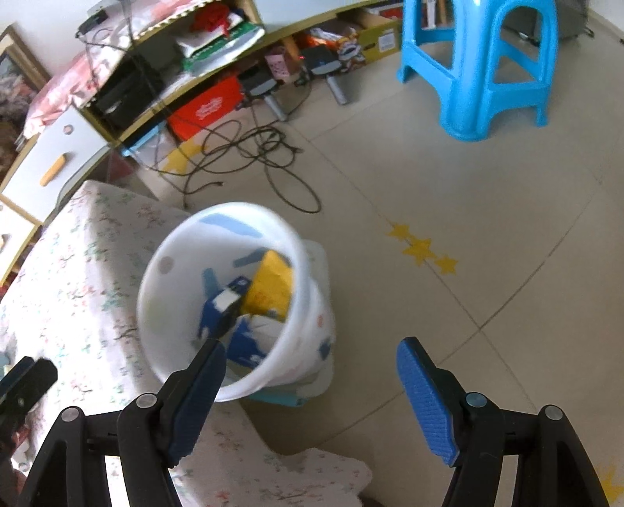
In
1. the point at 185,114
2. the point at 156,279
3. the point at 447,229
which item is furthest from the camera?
the point at 185,114

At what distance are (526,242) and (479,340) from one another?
23.8cm

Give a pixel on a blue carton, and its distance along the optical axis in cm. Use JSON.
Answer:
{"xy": [220, 308], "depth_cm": 30.6}

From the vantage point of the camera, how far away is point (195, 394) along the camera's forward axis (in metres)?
0.074

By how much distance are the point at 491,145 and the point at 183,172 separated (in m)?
0.884

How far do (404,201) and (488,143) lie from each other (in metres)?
0.318

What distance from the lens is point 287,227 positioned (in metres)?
0.238

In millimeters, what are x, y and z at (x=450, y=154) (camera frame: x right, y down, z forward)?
(331, -255, 513)

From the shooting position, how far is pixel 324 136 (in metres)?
0.612

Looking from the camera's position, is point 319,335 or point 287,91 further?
point 287,91

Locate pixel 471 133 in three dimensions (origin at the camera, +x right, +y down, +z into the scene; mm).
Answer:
(398, -318, 494)

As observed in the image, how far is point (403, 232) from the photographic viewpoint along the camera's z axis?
0.479m

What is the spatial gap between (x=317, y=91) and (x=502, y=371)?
876 millimetres

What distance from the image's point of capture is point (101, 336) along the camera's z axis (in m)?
0.236

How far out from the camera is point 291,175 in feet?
1.932

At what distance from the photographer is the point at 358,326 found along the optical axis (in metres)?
0.439

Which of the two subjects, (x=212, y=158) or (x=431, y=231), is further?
(x=212, y=158)

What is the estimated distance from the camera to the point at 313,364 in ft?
0.994
